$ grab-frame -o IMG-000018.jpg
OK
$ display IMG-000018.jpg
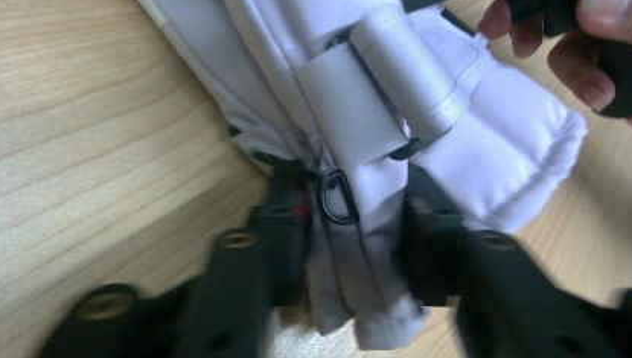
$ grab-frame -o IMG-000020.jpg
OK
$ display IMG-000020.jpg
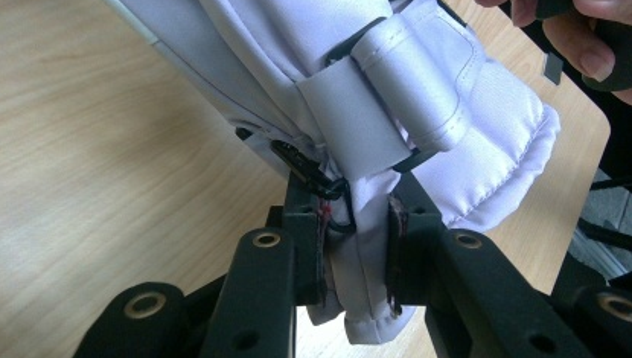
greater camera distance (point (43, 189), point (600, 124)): point (600, 124)
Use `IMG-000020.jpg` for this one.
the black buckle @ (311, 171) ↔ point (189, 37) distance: 4.6 centimeters
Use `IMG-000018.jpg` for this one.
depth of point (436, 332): 12.8 centimeters
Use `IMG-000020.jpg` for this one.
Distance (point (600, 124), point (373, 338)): 42.4 centimeters
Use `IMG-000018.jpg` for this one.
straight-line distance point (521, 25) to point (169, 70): 16.7 centimeters
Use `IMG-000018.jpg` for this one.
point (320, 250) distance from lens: 8.8 centimeters
